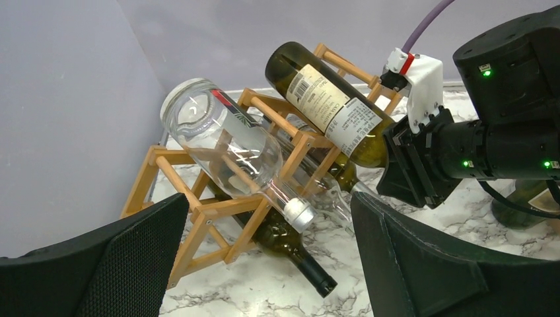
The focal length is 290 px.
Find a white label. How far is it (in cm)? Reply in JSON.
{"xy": [345, 119], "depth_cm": 35.5}
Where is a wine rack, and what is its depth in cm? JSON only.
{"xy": [207, 209], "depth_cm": 31.2}
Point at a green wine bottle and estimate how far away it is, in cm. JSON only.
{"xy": [277, 238], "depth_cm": 43.0}
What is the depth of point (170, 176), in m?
0.343
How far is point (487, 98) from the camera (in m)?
0.211
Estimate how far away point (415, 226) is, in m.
0.097
